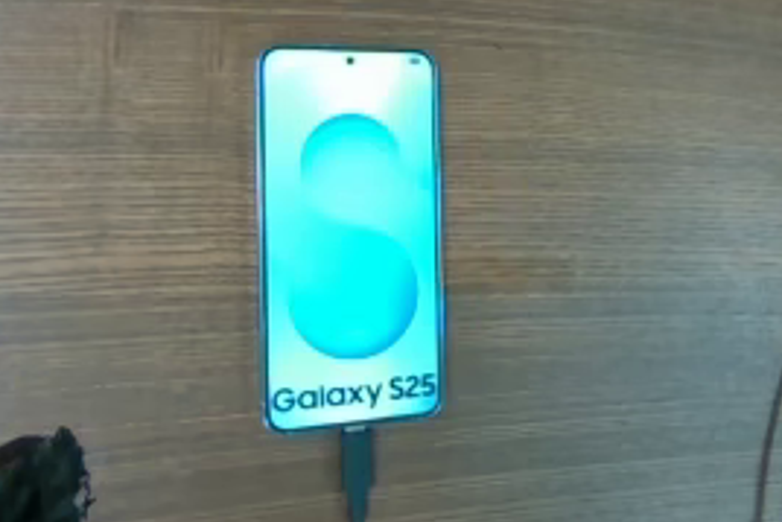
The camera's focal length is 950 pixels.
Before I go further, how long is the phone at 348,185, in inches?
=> 5.7 in
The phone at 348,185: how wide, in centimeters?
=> 6.9 cm
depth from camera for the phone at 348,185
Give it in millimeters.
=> 368 mm
